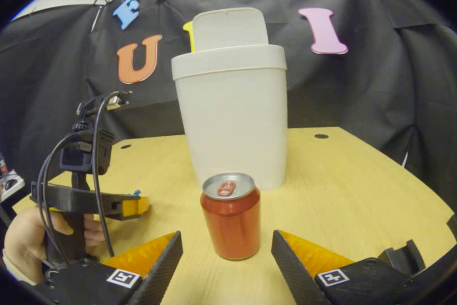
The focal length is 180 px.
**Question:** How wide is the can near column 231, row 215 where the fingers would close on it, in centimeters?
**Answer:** 5.7 cm

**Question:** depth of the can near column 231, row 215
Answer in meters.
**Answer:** 0.168 m

